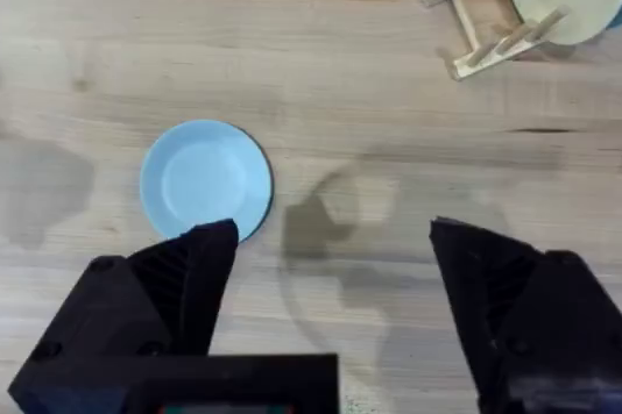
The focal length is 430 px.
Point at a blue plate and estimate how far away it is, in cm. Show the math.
Pixel: (206, 180)
Opposite edges: (140, 176), (273, 183)
Size in the image = √((273 - 140)² + (183 - 176)²) = 133 px
Actual size ≈ 11.6 cm
Depth = focal length · actual size / size in the image = 430 · 11.6 / 133 = 37.5 cm
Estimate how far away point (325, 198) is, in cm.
37.4
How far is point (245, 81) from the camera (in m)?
0.372
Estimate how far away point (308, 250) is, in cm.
37.7
